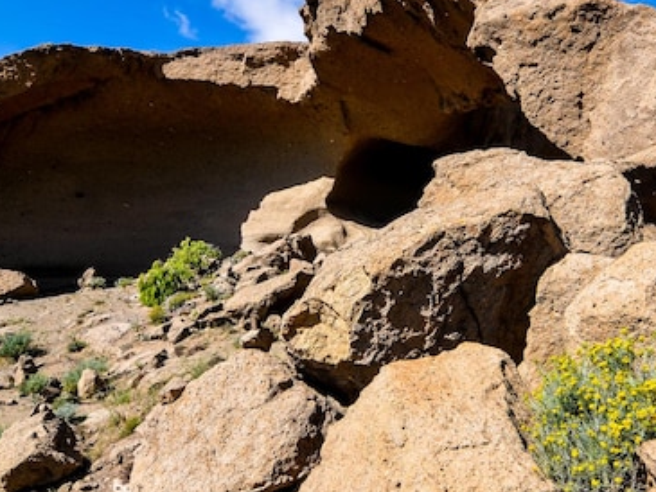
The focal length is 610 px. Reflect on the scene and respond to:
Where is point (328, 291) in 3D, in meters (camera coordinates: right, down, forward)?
(0.01, 0.33, 4.42)

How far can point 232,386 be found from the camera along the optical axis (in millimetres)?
4405

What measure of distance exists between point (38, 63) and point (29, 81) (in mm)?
419

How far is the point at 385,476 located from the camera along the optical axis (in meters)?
3.21

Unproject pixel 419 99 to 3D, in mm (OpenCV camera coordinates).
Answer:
(1848, -2911, 12121)

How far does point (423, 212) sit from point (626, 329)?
7.06 feet

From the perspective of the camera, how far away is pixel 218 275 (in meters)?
11.2

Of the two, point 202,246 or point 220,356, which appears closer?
point 220,356

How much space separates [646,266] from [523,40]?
5592 millimetres

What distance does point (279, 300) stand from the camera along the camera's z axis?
7.13 metres

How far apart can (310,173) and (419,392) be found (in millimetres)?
10783

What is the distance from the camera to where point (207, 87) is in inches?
554

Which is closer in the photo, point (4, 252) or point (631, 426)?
point (631, 426)

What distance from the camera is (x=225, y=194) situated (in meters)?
14.9

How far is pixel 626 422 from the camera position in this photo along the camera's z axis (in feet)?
8.88

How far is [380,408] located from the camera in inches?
140

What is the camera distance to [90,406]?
22.8 ft

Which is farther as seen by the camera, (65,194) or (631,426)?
(65,194)

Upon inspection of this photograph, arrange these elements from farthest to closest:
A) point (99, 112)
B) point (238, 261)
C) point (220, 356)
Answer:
point (99, 112) → point (238, 261) → point (220, 356)

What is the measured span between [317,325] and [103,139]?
12242mm

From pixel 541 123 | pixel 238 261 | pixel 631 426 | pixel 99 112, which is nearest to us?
pixel 631 426

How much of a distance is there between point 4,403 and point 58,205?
861 centimetres

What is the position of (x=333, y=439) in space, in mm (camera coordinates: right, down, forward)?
(42, 1225, 3860)
